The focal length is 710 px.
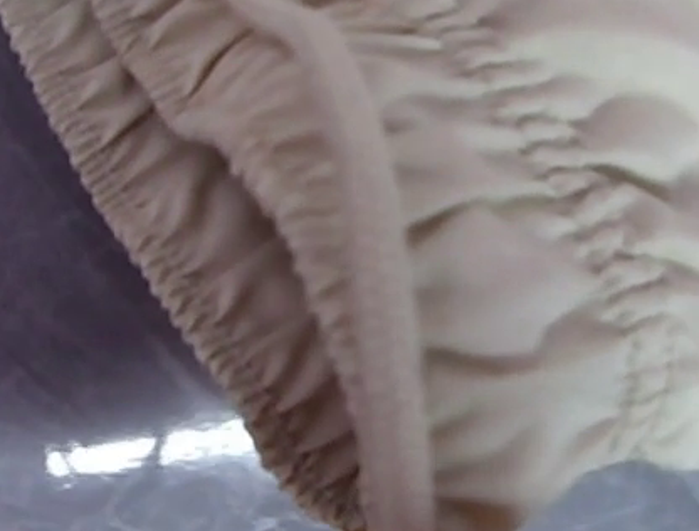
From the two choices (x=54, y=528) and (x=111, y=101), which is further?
(x=54, y=528)

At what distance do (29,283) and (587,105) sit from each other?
0.355ft

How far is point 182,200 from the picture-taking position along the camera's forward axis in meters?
0.10

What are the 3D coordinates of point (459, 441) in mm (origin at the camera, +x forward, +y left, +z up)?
(90, -14, -23)

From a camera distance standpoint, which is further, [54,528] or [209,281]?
[54,528]

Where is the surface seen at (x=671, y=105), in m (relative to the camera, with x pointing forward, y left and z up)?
(0.123, -0.061, 0.030)

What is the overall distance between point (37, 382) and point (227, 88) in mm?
72

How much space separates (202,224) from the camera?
0.10m

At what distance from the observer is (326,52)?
93mm

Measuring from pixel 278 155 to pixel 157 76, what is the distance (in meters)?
0.03

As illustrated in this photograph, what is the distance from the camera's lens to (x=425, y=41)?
11.4 cm

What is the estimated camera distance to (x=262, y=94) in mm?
96

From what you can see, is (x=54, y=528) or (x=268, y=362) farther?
(x=54, y=528)

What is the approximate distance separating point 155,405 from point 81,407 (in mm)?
15

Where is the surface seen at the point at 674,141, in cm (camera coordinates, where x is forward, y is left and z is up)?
(12.2, -6.1, 2.3)

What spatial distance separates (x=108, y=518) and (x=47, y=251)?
0.06m

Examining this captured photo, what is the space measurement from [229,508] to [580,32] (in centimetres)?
12.0

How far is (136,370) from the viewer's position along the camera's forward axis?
0.436 feet

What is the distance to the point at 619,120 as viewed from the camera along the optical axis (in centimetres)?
12.0

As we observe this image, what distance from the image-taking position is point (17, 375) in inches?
4.98

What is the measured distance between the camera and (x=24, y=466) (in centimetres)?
13.0
